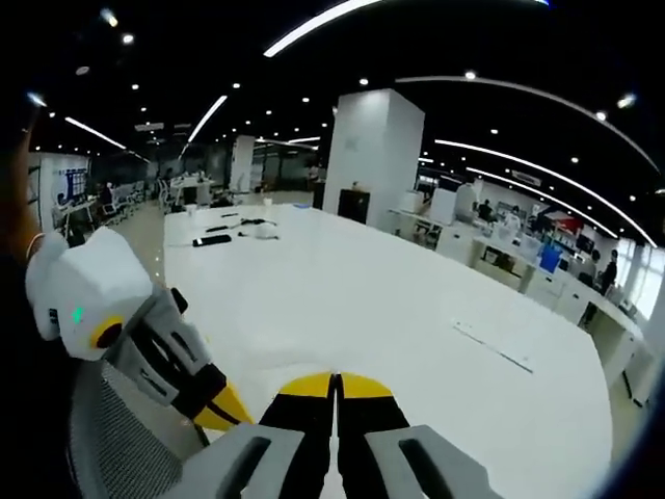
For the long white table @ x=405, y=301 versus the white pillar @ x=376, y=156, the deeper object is the white pillar.
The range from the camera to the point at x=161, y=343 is 11.7 cm.
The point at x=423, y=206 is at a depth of 251.9 cm.
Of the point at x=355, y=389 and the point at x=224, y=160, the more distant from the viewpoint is the point at x=224, y=160.
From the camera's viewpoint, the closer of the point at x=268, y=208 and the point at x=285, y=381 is the point at x=285, y=381.
